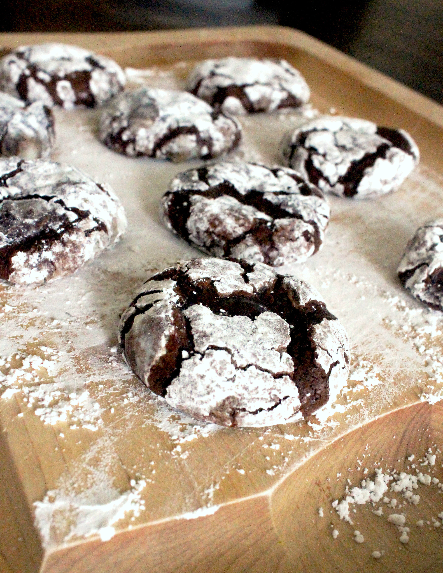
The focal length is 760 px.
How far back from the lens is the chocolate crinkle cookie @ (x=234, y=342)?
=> 20.6 centimetres
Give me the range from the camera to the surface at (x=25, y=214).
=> 23.7 centimetres
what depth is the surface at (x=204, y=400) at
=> 20.0 centimetres
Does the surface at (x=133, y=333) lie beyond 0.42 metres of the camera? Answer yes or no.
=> No
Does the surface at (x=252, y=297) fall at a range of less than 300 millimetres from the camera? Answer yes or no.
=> Yes
